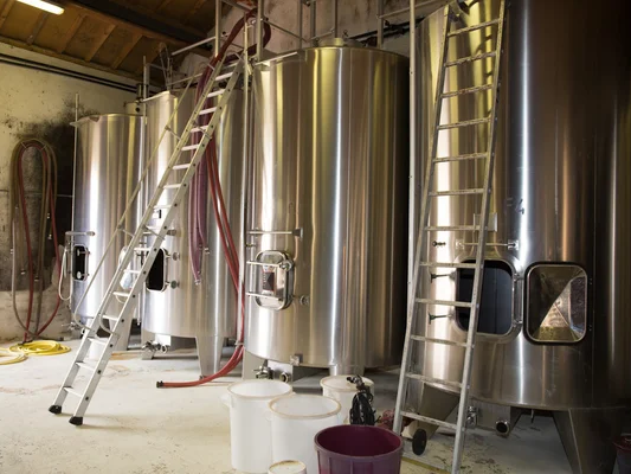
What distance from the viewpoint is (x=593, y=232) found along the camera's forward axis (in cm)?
295

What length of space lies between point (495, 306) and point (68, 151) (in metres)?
5.82

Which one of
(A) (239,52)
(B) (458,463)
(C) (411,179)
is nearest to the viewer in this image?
(B) (458,463)

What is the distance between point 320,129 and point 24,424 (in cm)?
286

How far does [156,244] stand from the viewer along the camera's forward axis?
4.13m

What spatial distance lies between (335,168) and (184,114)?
6.89 feet

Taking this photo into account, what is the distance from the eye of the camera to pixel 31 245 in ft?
22.0

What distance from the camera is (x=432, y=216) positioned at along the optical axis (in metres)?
3.38

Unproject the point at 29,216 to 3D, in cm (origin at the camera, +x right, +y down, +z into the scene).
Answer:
(-359, -26, 672)

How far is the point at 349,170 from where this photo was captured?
398cm

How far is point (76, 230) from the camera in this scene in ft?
21.6

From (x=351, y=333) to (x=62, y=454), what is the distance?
1.98m

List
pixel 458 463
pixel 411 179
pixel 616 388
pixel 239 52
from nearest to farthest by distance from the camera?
pixel 458 463, pixel 616 388, pixel 411 179, pixel 239 52

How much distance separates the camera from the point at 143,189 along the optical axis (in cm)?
581

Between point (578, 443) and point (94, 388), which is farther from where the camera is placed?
point (94, 388)

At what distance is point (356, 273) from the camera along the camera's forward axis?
13.0 feet

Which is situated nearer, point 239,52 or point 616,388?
point 616,388

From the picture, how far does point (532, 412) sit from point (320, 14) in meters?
4.86

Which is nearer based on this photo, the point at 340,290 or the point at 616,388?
the point at 616,388

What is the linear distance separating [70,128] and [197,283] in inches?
139

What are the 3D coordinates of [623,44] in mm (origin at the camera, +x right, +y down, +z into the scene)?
(1734, -1083, 3037)

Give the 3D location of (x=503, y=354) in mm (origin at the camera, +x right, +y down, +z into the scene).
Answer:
(1044, 654, 2988)

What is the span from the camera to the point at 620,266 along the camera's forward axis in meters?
2.99
